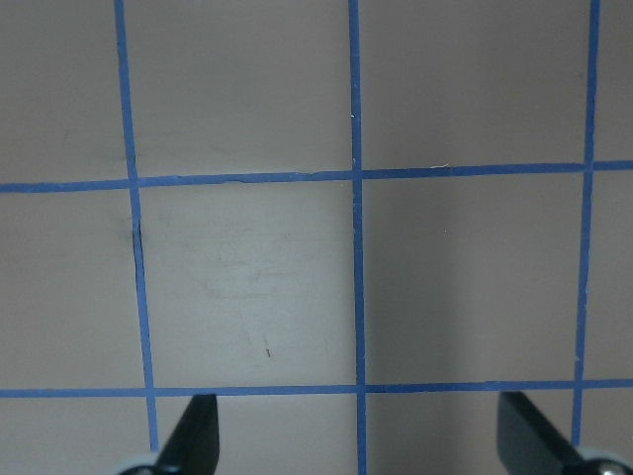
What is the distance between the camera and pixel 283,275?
about 0.501 m
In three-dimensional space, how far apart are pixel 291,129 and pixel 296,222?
about 0.098 m
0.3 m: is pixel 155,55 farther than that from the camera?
yes
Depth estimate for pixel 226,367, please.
about 0.516 m
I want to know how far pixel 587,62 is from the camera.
about 0.463 m
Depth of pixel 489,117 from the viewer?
about 0.473 m
